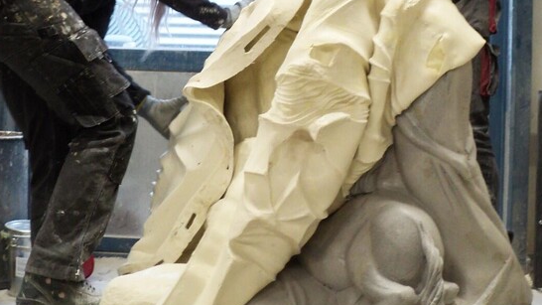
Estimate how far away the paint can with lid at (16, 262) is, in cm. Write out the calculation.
Opposite edges: (10, 220), (16, 296)
Real size ≈ 28.8 cm
Size in pixels = √((16 - 10)² + (296 - 220)²) = 76 px
Focal length ≈ 830 px
Distance from the camera = focal length × real size / size in pixels = 830 × 28.8 / 76 = 314.5 cm
